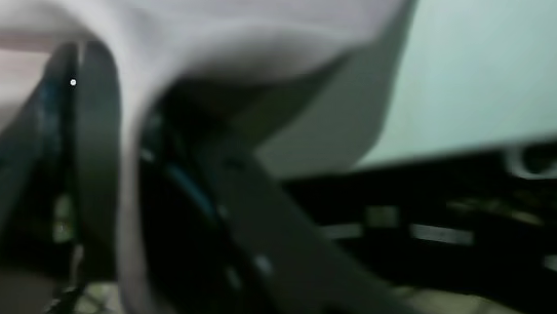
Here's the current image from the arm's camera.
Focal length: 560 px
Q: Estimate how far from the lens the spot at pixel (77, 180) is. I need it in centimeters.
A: 9.0 cm
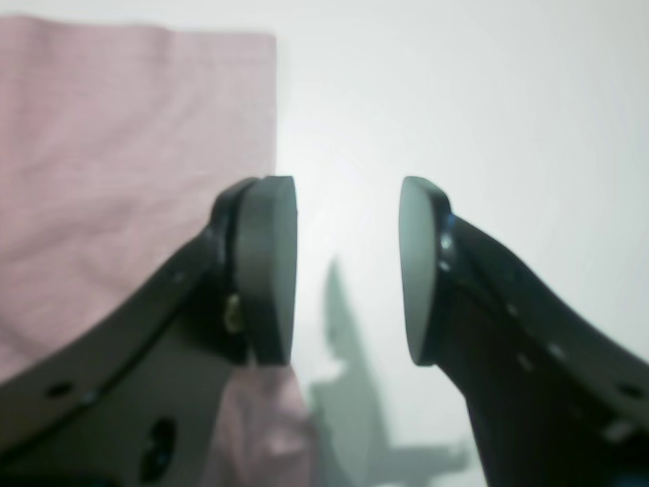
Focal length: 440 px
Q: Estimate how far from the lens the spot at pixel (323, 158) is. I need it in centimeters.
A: 20.6 cm
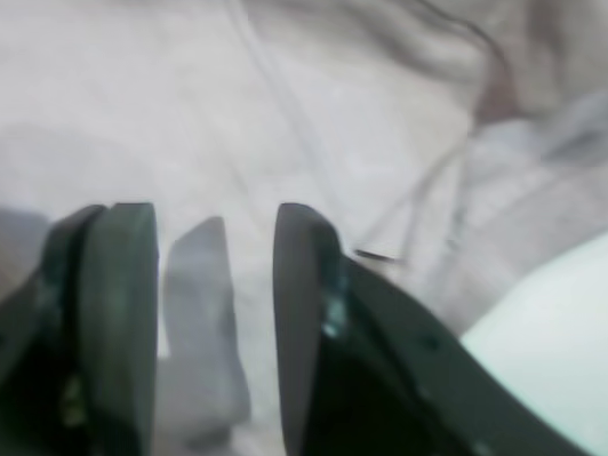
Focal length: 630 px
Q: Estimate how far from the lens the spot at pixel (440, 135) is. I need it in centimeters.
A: 16.2 cm
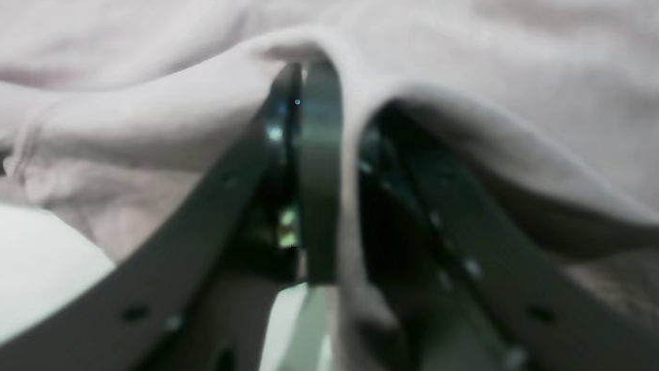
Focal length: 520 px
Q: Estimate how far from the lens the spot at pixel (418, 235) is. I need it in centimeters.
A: 7.9 cm
